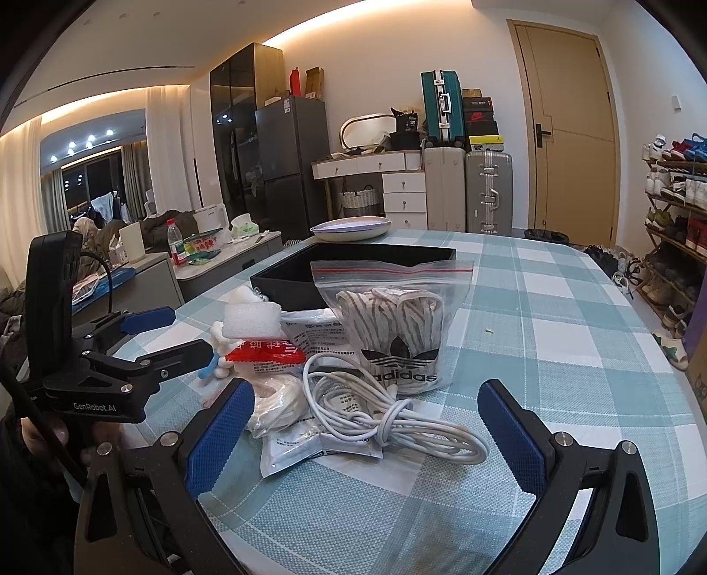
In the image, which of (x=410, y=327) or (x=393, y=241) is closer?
(x=410, y=327)

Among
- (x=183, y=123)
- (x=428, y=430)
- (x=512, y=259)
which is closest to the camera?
(x=428, y=430)

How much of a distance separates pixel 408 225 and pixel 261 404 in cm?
207.8

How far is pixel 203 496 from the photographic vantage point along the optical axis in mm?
119

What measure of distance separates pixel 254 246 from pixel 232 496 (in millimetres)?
1138

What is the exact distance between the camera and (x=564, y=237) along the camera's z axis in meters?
1.077

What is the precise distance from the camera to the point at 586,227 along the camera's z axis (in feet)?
5.800

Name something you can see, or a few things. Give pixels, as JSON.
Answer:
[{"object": "box", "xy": [294, 274]}, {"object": "cable", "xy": [397, 424]}]

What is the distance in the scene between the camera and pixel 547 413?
0.158 metres

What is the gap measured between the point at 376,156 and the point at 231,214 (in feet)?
6.604

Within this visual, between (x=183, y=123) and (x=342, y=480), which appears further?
(x=183, y=123)

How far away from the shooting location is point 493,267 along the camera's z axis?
0.412m

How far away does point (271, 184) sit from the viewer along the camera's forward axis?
234.4 cm

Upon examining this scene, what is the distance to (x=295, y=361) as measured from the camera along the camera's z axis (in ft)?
0.651

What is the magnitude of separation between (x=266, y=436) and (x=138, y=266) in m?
0.796

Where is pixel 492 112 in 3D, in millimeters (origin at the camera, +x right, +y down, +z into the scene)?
(928, -1437, 1471)

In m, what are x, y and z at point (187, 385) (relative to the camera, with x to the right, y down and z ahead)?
(-0.177, 0.078, 0.218)

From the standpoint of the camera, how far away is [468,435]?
0.386ft
